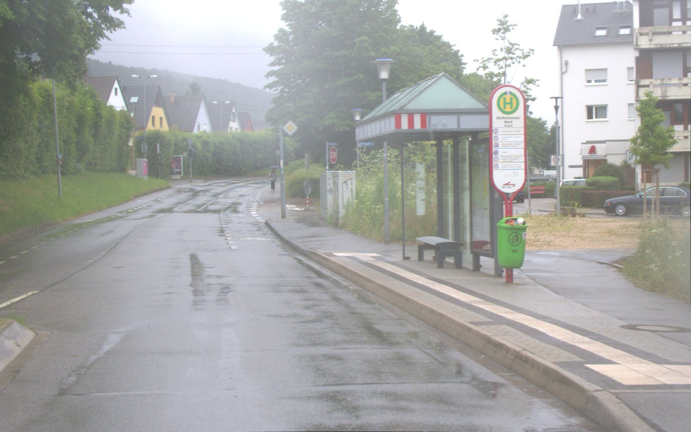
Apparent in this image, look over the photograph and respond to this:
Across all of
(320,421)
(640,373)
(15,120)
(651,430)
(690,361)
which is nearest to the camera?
(651,430)

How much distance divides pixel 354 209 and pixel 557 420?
91.9 feet

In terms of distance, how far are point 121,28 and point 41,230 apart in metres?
7.18

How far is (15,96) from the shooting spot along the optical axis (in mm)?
43918

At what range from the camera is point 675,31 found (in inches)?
2525

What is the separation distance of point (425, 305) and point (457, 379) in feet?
15.7

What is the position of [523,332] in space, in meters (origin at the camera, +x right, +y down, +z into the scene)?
(1.71, 1.14, 11.71)

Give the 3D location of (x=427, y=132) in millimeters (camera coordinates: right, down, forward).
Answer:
(1277, -1194, 18762)

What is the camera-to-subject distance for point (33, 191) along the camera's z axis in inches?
1997

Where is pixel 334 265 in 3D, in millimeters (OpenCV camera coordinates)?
(-172, 1012, 23487)

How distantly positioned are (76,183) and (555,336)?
52.2m

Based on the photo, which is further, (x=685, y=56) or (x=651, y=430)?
(x=685, y=56)

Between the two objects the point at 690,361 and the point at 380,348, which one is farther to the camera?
the point at 380,348

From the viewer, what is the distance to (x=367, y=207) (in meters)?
34.9

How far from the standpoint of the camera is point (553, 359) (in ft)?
32.7

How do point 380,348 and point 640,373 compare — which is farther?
point 380,348

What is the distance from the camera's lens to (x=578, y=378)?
9.04 meters

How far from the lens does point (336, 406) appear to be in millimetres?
8836

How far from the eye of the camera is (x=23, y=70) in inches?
1452

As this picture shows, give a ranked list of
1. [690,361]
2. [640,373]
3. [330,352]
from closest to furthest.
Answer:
[640,373], [690,361], [330,352]

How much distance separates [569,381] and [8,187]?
41.1 metres

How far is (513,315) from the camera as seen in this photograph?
44.0 ft

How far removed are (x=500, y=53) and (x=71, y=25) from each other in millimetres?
12238
